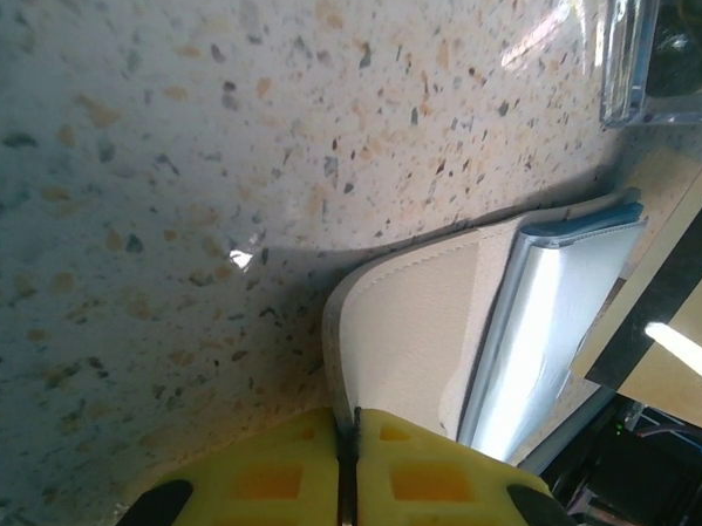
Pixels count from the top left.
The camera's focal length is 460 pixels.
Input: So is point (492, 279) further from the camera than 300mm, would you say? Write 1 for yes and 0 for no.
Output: 0
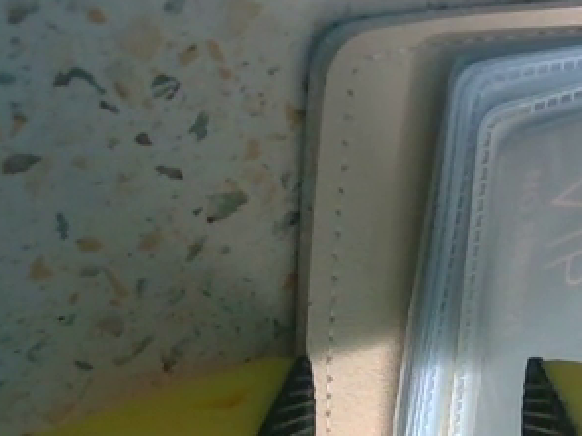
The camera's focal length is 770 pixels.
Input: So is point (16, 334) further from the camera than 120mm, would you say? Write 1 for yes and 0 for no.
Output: 0
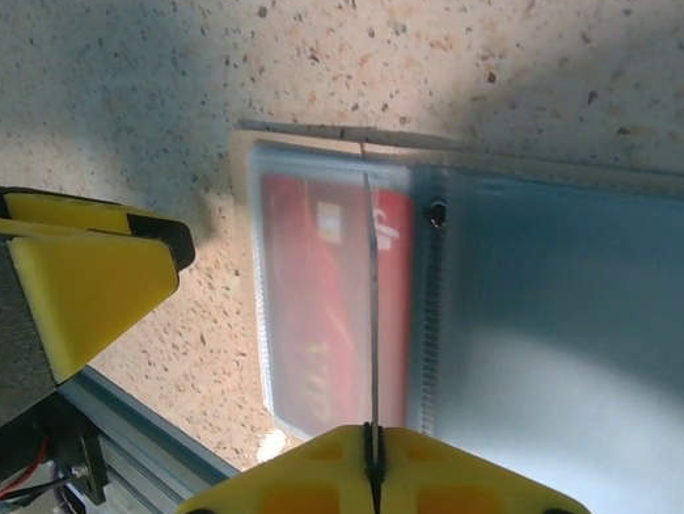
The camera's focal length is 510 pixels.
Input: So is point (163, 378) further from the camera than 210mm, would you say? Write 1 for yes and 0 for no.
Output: 1
